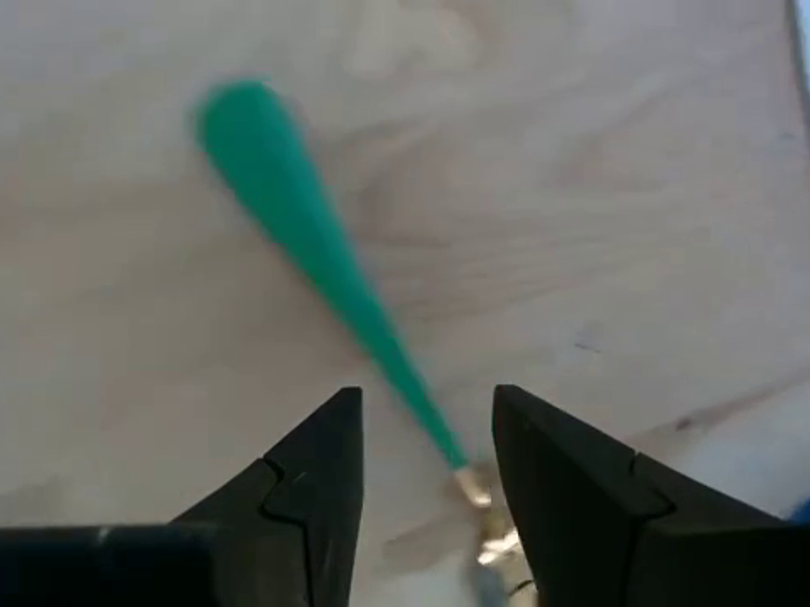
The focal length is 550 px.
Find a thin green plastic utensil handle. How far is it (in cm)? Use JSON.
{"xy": [247, 132], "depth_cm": 10.5}
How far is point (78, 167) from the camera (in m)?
0.10
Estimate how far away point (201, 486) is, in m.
0.12
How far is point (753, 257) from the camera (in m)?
0.13
